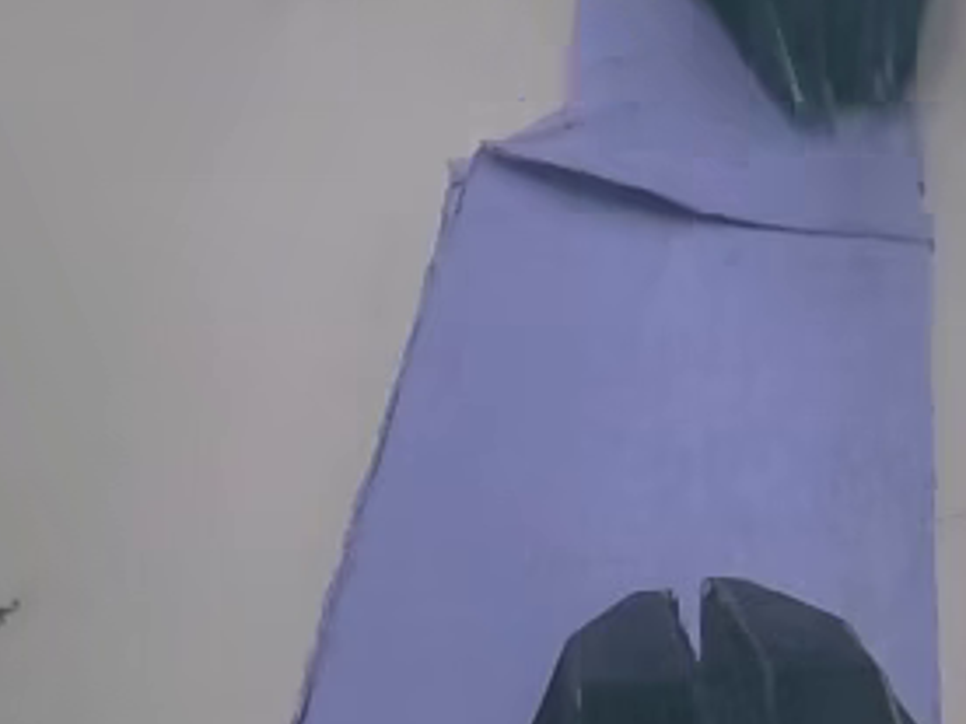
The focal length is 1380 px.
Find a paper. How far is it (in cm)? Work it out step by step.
Location: (663, 386)
Edges: (401, 382), (931, 541)
Size in pixels = √((931 − 401)² + (541 − 382)²) = 553 px
True size ≈ 4.6 cm
Distance = focal length × true size / size in pixels = 1380 × 4.6 / 553 = 11.5 cm
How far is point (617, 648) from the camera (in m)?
0.081
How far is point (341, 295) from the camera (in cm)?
12.3
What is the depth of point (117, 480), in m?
0.114
